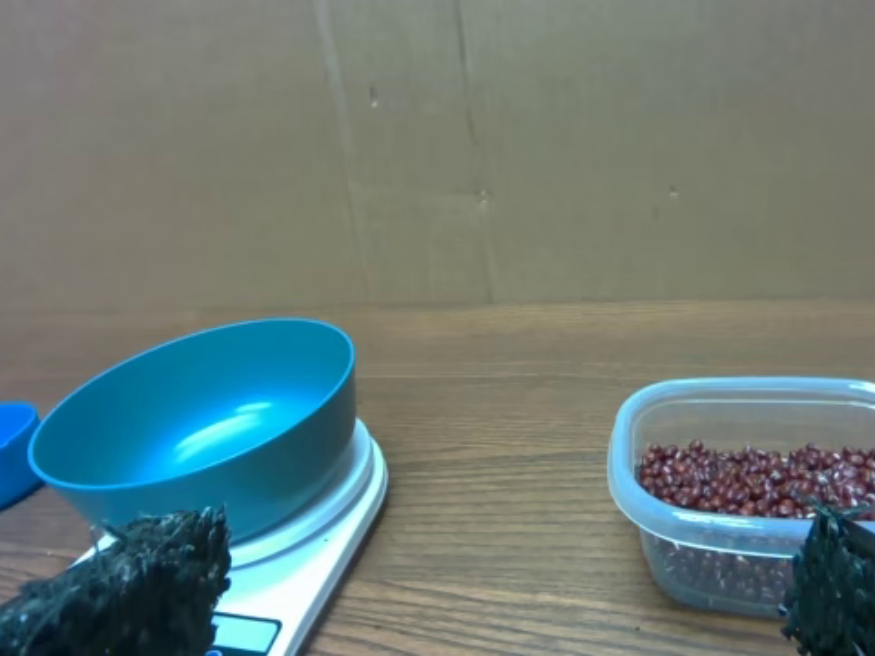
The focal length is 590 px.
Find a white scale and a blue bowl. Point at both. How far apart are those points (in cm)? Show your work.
White scale: at (290, 563), depth ≈ 31.1 cm
Blue bowl: at (208, 425), depth ≈ 39.4 cm
Difference in the image plane ≈ 10.5 cm
Depth difference = 39.4 - 31.1 = 8.3 cm
Distance = √(difference in the image plane² + depth difference²) = √(10.5² + 8.3²) = 13.4 cm
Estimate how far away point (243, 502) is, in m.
0.285
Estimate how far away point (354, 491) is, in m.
0.346
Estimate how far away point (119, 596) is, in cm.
6.9
